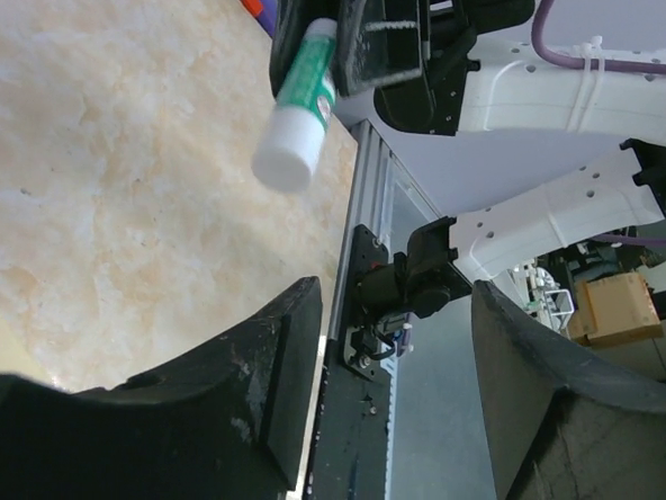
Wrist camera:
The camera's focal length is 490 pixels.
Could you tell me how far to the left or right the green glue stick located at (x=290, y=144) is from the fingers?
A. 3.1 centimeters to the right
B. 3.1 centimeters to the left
B
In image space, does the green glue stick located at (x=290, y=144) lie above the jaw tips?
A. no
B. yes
B
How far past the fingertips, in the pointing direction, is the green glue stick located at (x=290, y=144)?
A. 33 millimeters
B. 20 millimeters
A
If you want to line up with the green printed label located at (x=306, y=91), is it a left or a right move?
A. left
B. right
A
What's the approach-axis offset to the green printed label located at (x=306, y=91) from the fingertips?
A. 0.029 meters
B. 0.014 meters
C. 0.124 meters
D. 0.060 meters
D
